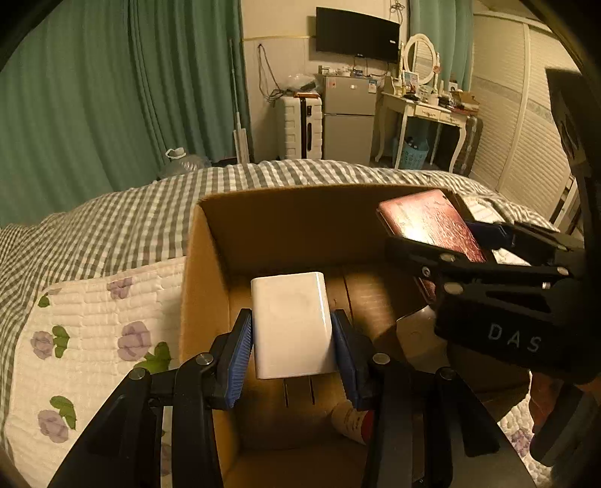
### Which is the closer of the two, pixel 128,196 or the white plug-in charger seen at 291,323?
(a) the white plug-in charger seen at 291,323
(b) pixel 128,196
a

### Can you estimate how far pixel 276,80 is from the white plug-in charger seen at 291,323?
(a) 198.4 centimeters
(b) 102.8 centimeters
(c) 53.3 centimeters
a

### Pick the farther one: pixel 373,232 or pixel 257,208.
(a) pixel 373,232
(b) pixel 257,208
a

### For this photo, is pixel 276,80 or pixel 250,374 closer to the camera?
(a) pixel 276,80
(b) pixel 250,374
b

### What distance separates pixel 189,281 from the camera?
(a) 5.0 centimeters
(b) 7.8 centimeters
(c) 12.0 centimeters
c

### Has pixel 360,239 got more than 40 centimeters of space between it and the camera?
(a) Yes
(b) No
b

